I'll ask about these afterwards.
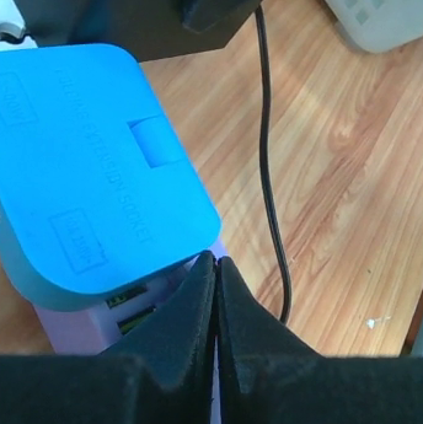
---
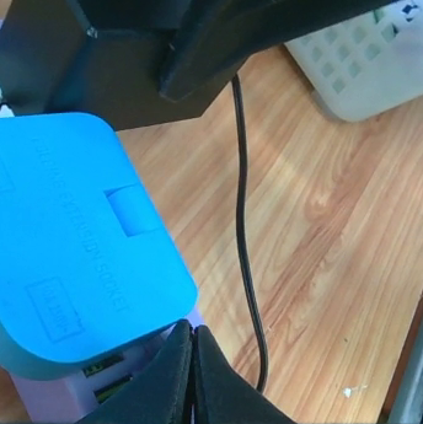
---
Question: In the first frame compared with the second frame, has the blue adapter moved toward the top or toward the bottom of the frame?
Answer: toward the top

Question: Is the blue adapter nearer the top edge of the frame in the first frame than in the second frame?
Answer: yes

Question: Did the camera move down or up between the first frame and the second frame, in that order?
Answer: up

